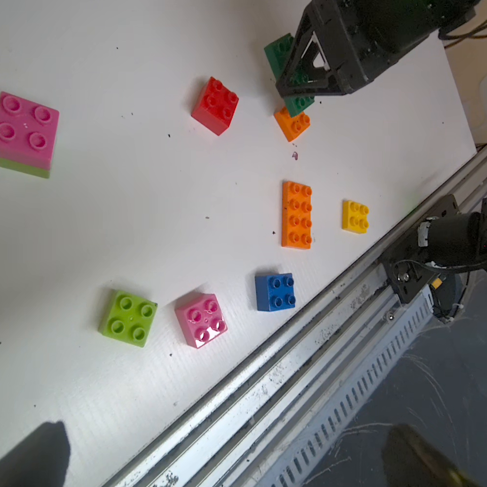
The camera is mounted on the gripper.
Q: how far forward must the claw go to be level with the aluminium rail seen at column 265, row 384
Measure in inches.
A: 6.3 in
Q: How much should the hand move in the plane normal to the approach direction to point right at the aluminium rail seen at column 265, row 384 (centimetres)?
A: right: 3.9 cm and down: 15.1 cm
